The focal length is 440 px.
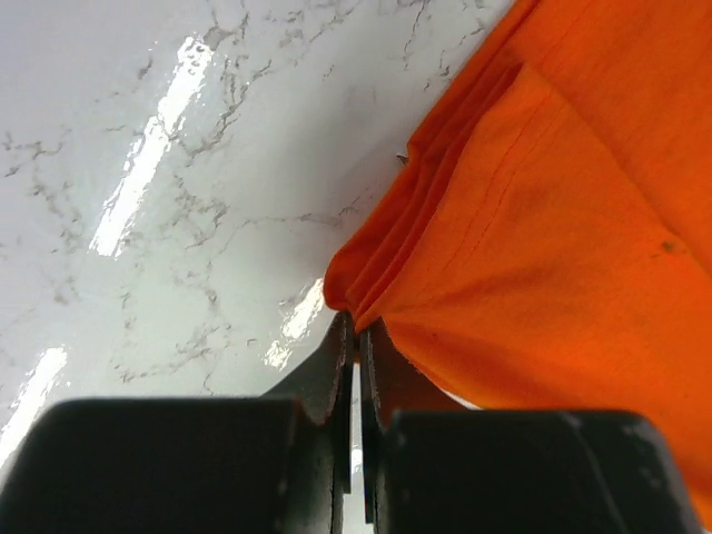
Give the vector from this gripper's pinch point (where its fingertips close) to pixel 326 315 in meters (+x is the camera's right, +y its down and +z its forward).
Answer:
(-0.013, 0.000, 0.026)

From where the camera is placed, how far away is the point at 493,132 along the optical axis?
0.493 ft

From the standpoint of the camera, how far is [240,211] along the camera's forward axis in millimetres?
152

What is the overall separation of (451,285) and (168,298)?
4.10 inches

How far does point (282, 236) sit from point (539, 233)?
0.315ft

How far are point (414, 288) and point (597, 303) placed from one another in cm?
8.0

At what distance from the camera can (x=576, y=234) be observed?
0.17 metres

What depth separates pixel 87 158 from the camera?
136 millimetres

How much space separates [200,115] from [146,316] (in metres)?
0.08

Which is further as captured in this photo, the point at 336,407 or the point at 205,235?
the point at 205,235

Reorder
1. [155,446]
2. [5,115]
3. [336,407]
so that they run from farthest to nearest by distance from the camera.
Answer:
[5,115], [336,407], [155,446]

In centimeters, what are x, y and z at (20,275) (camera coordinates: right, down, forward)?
(-11.6, 0.2, 14.7)

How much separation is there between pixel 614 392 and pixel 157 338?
198 mm

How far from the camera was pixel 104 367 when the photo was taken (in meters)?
0.17

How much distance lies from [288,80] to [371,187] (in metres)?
0.04

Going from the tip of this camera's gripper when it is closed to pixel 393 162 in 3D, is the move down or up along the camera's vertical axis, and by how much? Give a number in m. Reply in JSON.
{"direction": "up", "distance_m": 0.056}

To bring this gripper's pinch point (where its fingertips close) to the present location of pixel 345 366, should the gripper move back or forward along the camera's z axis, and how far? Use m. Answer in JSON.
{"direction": "back", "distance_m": 0.051}

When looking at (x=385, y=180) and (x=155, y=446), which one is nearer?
(x=155, y=446)

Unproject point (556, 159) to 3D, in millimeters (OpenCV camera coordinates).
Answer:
(71, -40, 158)

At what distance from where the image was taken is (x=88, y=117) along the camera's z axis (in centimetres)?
13.2

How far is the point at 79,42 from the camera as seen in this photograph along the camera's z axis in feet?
0.41

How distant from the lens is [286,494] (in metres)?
0.04

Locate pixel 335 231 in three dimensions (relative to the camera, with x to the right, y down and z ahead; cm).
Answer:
(-1.0, -1.4, 16.2)

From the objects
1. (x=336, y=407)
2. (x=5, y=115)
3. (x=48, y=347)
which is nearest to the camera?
(x=336, y=407)

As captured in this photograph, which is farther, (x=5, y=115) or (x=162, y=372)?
(x=162, y=372)

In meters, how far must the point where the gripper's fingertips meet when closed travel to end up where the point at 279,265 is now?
0.04

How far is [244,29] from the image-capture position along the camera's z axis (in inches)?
5.12
